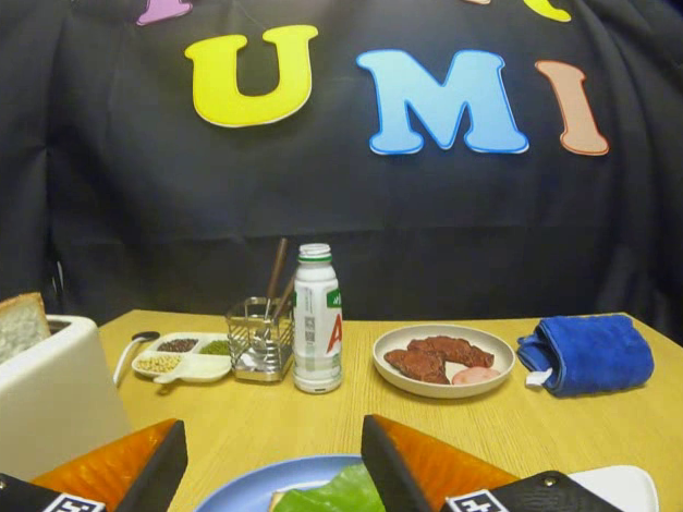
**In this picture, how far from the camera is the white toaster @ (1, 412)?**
10.9 centimeters.

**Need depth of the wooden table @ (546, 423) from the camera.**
32.4 centimeters.

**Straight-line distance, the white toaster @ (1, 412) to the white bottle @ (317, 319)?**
34.1 centimeters.

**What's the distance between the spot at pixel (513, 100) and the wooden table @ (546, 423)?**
70.9 centimeters.

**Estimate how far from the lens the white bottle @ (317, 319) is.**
41.1 centimeters.

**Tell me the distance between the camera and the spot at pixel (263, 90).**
70.1 centimeters.

